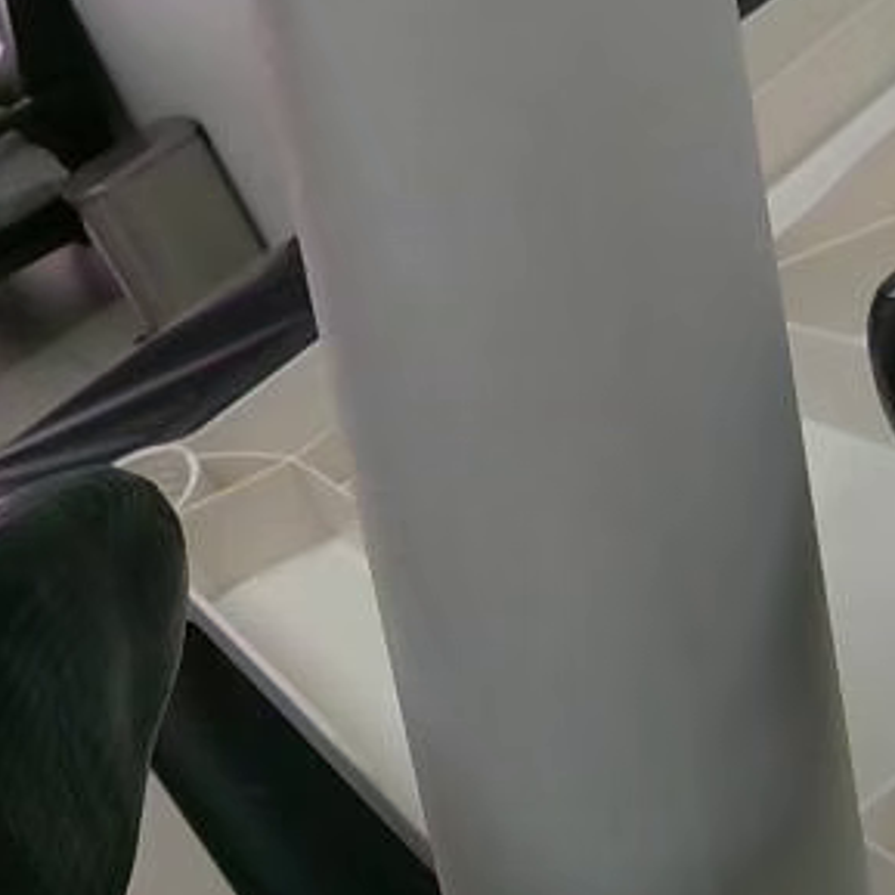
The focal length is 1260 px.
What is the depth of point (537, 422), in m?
0.086
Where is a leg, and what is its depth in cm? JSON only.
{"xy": [562, 354], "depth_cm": 8.5}
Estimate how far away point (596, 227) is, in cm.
8.5
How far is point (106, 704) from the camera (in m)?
0.078
